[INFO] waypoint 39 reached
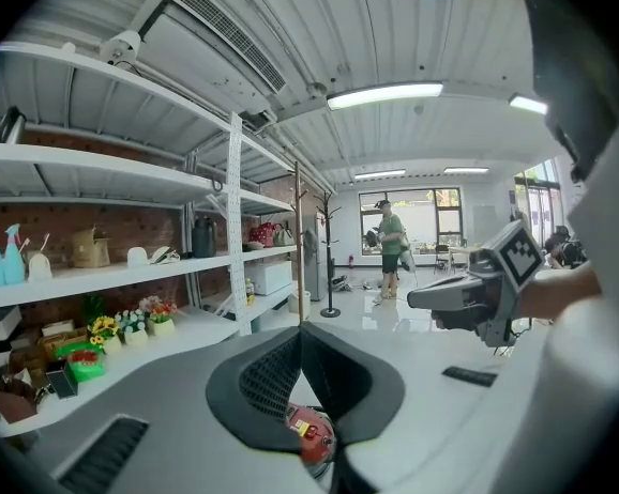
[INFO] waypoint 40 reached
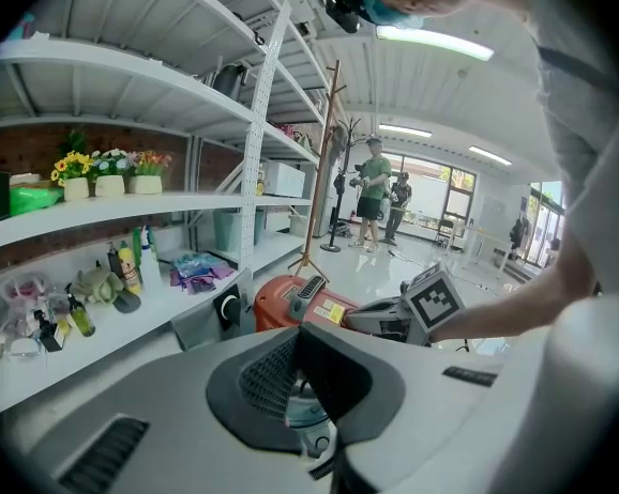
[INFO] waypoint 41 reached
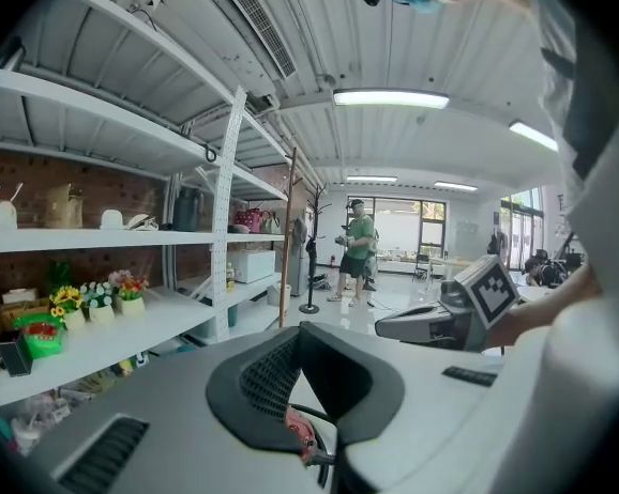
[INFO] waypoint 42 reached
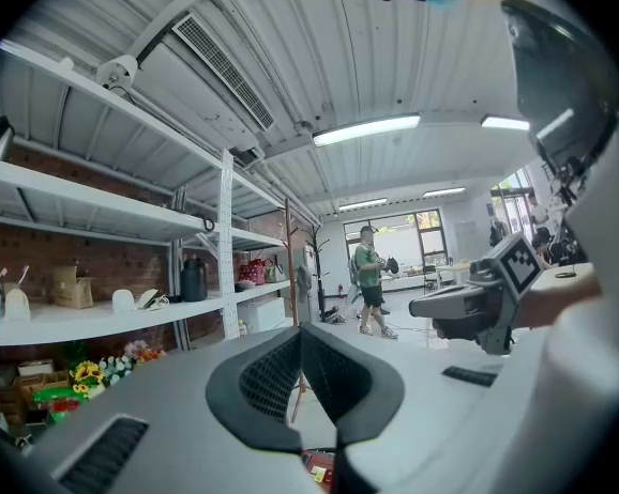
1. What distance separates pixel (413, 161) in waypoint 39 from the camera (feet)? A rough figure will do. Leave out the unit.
10
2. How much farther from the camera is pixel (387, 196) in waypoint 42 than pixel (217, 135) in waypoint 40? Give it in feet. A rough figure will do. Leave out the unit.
12
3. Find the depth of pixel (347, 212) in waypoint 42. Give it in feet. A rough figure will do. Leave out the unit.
18
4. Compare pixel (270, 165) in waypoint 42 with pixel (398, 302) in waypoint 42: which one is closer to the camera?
pixel (270, 165) in waypoint 42
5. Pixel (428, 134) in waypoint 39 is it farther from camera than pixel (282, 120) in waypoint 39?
Yes.
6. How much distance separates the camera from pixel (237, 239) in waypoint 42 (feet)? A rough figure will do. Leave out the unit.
4
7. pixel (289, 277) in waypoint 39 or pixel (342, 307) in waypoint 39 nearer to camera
pixel (289, 277) in waypoint 39
